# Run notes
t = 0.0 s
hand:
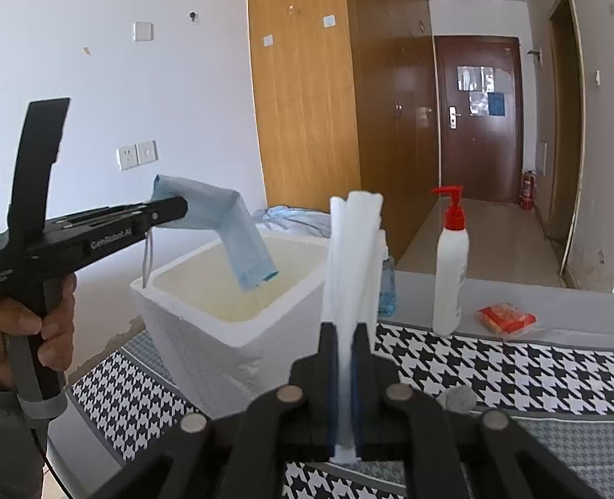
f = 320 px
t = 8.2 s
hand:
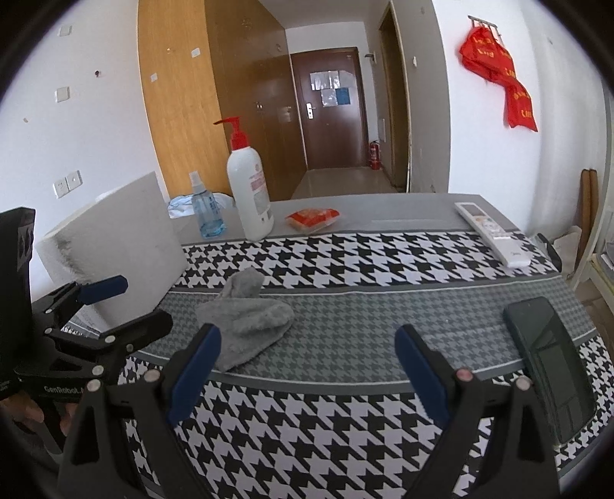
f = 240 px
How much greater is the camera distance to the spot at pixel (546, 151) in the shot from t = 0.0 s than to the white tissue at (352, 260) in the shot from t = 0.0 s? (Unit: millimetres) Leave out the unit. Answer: 2112
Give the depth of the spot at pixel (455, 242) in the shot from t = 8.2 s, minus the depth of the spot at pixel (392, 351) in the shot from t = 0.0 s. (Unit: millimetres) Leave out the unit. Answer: -90
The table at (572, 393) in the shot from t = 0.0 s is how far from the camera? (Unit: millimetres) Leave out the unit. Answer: 234
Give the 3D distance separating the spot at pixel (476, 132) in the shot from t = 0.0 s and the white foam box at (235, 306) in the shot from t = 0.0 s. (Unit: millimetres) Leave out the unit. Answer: 3702
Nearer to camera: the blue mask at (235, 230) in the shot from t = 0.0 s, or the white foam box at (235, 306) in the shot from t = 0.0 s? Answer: blue mask
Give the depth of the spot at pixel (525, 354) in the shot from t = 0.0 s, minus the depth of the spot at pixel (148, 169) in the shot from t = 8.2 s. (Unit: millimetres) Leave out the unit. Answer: -938
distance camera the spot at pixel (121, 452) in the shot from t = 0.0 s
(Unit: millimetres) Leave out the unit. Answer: 259
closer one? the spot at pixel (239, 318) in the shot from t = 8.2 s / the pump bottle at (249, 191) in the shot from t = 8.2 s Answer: spot at pixel (239, 318) in the shot from t = 8.2 s
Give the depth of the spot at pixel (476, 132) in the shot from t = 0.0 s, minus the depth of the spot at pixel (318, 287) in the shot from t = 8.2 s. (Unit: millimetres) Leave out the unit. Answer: 2830
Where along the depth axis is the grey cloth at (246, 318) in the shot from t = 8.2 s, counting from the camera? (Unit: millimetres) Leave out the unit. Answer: 212
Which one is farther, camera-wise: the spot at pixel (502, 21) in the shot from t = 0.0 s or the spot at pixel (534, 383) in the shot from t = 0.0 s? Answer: spot at pixel (502, 21) in the shot from t = 0.0 s
